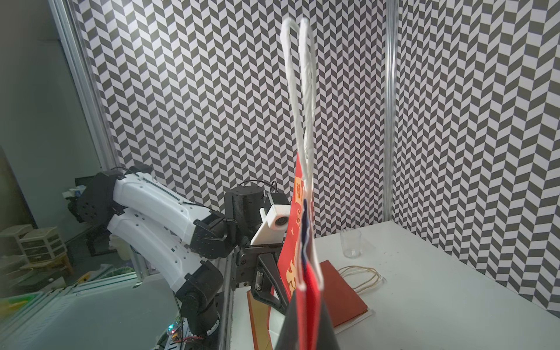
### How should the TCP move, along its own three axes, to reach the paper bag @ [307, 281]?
Right 1 mm / up 23 mm / back 11 mm

